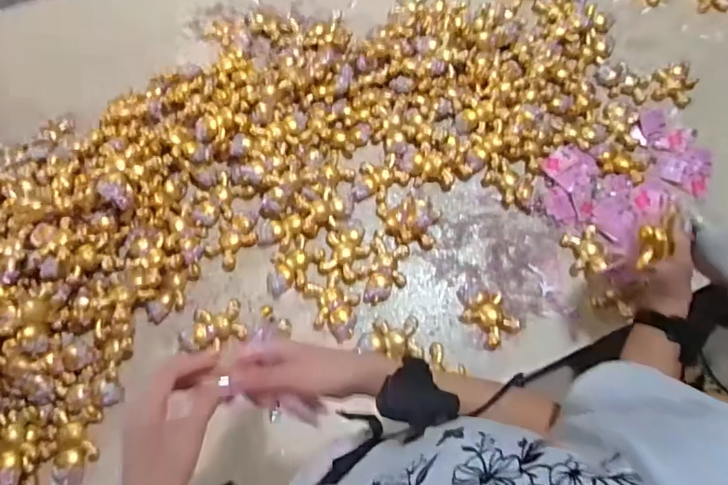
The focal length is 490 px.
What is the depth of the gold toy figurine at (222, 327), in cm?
84.3
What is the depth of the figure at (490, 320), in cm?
84.0
